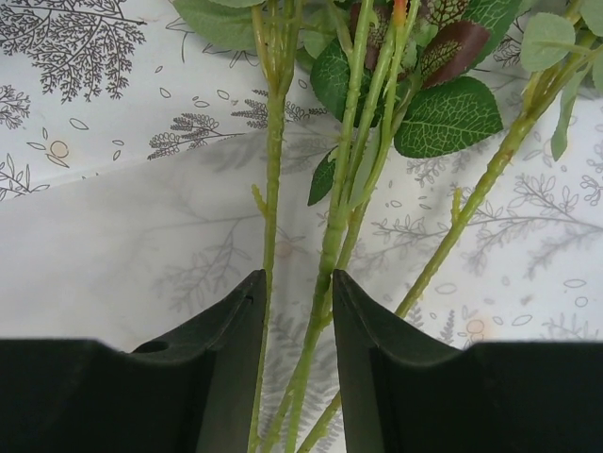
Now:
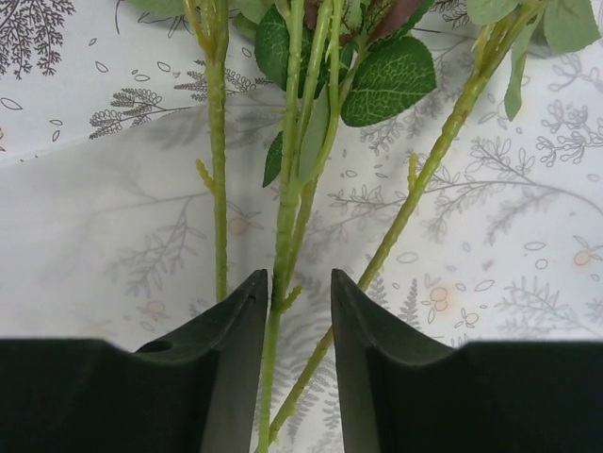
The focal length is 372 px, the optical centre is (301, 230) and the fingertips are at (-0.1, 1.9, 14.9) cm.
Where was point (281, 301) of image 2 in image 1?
[319, 319]
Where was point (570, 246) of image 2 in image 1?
out of view
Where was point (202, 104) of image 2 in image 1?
[256, 131]
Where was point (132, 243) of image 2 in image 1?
[179, 260]
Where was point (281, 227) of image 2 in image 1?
[327, 248]
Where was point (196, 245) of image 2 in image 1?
[240, 266]
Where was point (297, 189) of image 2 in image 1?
[346, 214]
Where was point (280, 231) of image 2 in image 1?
[325, 252]
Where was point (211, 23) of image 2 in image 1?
[277, 58]
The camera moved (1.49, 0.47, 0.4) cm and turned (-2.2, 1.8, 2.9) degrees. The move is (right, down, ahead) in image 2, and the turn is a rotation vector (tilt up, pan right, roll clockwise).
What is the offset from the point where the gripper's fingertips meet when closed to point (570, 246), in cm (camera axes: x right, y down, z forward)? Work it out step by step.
Same point in image 1: out of view, so can't triangulate
Depth by eye ~ 18.8 cm
Right of the camera ~ 13.8 cm
Down from the camera ~ 0.8 cm
Offset = (right, down, depth) - fingertips = (13.8, 0.8, 18.8) - (-0.1, 1.9, 14.9) = (13.9, -1.1, 3.9) cm
Would the fingertips close on that exact spot? no
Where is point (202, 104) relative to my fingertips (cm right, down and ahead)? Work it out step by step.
Same point in image 1: (256, 131)
Lens distortion: small
With the camera's turn undone = (256, 131) rotated by (2.2, -1.8, -2.9) degrees = (238, 118)
Disparity in x = 238 - 202 = 36 px
Pixels from centre = 238 - 301 = -63 px
Depth = (focal length * move right - pixels from centre * move ahead) / disparity = (372 * 1.49 - (-63) * 0.4) / 36 = (554.28 - (-25.2)) / 36 = 579.48 / 36 = 16.1 cm
Right of the camera = (x - centre x) * depth / focal length = (202 - 301) * 16.1 / 372 = -4.3 cm
Down from the camera = (y - centre y) * depth / focal length = (104 - 230) * 16.1 / 372 = -5.5 cm
Offset = (right, down, depth) - fingertips = (-4.3, -5.5, 16.1) - (-0.1, 1.9, 14.9) = (-4.2, -7.4, 1.2) cm
Would the fingertips close on that exact spot? no
